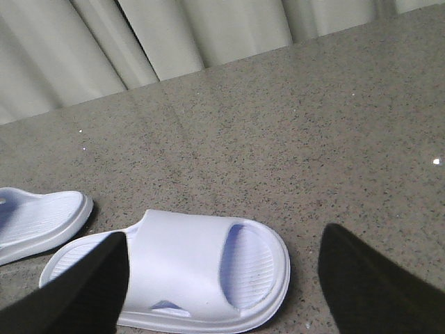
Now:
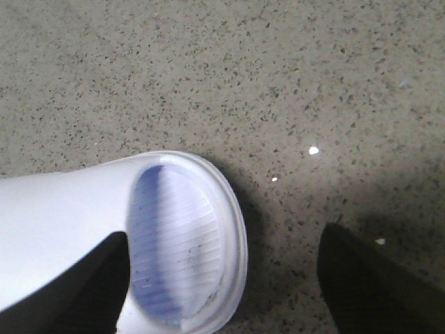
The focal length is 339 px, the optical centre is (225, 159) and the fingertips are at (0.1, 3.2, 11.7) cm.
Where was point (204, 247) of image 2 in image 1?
[261, 275]
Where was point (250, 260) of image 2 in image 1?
[289, 287]
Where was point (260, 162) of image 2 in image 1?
[303, 240]
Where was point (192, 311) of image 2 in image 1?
[249, 306]
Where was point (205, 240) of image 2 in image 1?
[263, 271]
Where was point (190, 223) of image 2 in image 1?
[254, 262]
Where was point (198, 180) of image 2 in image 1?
[265, 237]
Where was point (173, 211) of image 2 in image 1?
[245, 254]
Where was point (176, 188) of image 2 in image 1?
[249, 241]
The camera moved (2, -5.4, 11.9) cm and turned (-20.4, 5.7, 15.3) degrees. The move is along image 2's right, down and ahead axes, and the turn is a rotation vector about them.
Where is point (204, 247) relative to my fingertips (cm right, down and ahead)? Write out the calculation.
Match in image 1: (261, 275)
Lens distortion: small
Corrected for the turn = (261, 275) rotated by (20.4, -5.7, -15.3) degrees = (238, 143)
Parallax in y = 143 − 247 = -104 px
Pixels from centre = 143 − 159 = -16 px
Depth = (focal length × move down − pixels from centre × move ahead) / parallax = (339 × (-5.4) − (-16) × 11.9) / (-104) = (-1830.6 − (-190.4)) / (-104) = -1640.2 / (-104) = 15.8 cm
Right of the camera = (x − centre x) × depth / focal length = (204 − 225) × 15.8 / 339 = -1.0 cm
Down from the camera = (y − centre y) × depth / focal length = (247 − 159) × 15.8 / 339 = 4.1 cm
Offset = (right, down, depth) − fingertips = (-1.0, 4.1, 15.8) − (0.1, 3.2, 11.7) = (-1.1, 0.9, 4.1) cm
Would the fingertips close on that exact spot? no
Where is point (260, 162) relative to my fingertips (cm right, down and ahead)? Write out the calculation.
Match in image 1: (303, 240)
Lens distortion: small
Corrected for the turn = (303, 240) rotated by (20.4, -5.7, -15.3) degrees = (270, 100)
Parallax in y = 100 − 162 = -62 px
Pixels from centre = 100 − 159 = -59 px
Depth = (focal length × move down − pixels from centre × move ahead) / parallax = (339 × (-5.4) − (-59) × 11.9) / (-62) = (-1830.6 − (-702.1)) / (-62) = -1128.5 / (-62) = 18.2 cm
Right of the camera = (x − centre x) × depth / focal length = (260 − 225) × 18.2 / 339 = 1.9 cm
Down from the camera = (y − centre y) × depth / focal length = (162 − 159) × 18.2 / 339 = 0.2 cm
Offset = (right, down, depth) − fingertips = (1.9, 0.2, 18.2) − (0.1, 3.2, 11.7) = (1.8, -3.0, 6.5) cm
Would the fingertips close on that exact spot? no
